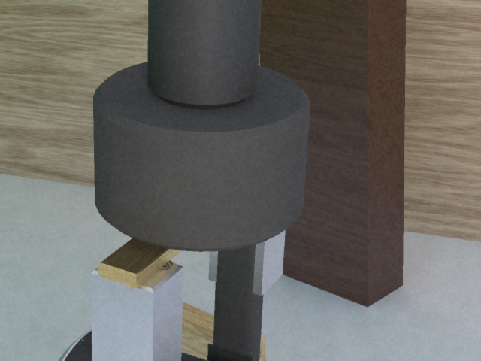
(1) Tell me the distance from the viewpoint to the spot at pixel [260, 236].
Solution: Close to 0.409 m.
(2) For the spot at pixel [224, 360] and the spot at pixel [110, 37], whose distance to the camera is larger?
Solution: Probably the spot at pixel [110, 37].
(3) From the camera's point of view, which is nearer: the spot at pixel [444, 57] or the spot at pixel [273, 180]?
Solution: That would be the spot at pixel [273, 180].
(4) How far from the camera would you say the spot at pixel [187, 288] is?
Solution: 2.727 m or so.
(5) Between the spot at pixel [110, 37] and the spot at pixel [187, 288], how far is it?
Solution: Best guess: 0.808 m.
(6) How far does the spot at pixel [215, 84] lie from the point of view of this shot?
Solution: Maybe 0.398 m.
